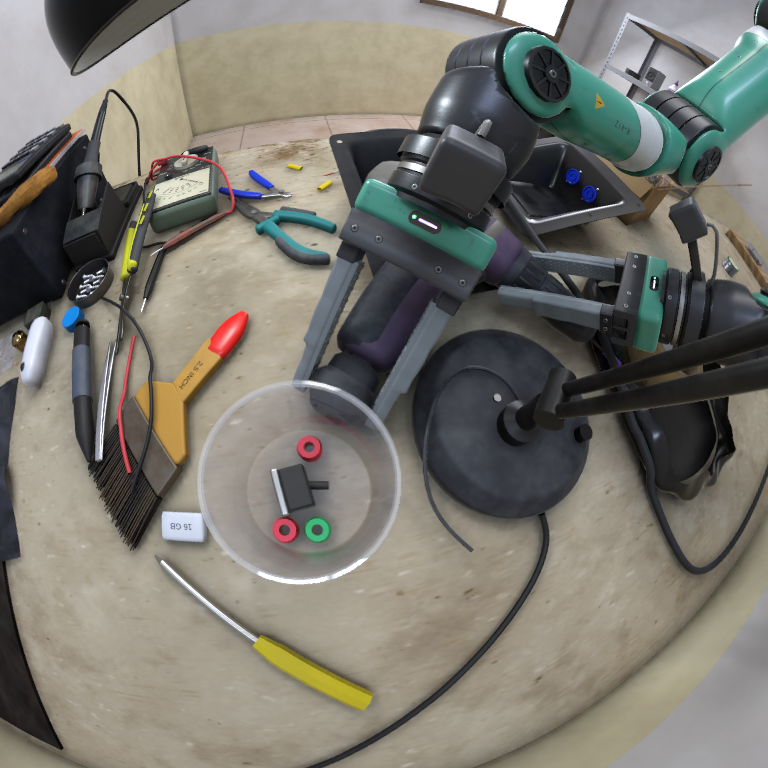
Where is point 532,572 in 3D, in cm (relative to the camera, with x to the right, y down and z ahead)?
(11.9, 15.1, 21.8)

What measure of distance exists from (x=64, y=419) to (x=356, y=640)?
32.9cm

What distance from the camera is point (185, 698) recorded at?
141 mm

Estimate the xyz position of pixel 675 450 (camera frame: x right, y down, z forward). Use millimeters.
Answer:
(344, 78, 279)

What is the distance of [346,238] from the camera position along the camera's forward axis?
17.4 centimetres

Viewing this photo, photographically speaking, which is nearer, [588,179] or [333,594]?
[333,594]

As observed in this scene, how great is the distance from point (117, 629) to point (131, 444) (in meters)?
0.162

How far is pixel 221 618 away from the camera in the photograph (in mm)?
171

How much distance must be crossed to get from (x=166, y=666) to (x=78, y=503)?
0.157 m

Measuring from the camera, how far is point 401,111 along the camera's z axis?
2014 millimetres

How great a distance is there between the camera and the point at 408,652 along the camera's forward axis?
186mm

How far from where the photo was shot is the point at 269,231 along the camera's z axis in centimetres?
31.7

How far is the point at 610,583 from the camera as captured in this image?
215mm

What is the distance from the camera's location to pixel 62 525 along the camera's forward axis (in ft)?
0.581

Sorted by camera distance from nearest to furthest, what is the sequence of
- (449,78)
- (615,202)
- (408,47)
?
(449,78) < (615,202) < (408,47)

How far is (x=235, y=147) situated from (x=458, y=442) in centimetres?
235.9

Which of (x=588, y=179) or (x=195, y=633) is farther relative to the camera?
(x=588, y=179)

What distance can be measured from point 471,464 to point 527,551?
3.70 inches

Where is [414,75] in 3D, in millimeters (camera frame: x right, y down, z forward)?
(229, -2314, 1719)

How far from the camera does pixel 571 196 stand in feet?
1.408

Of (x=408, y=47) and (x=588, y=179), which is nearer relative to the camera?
(x=588, y=179)

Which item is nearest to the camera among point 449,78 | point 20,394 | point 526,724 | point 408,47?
point 449,78

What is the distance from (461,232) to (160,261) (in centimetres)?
32.4
